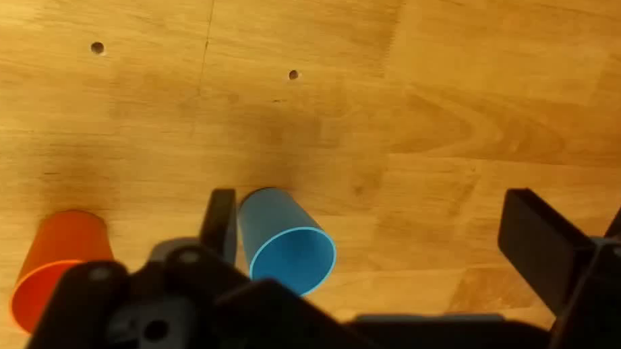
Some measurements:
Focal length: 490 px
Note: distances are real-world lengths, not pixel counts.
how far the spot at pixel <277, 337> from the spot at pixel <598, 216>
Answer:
71.5 centimeters.
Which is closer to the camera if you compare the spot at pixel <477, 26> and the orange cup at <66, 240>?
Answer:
The orange cup at <66, 240>.
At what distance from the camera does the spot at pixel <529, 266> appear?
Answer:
14.9 centimeters.
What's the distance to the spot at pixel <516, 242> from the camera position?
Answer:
15.6 centimeters.
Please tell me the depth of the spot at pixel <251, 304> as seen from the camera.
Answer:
9.0 centimeters.
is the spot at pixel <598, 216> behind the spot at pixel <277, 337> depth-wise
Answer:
Yes.
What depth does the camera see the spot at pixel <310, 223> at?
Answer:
42.4 centimeters.
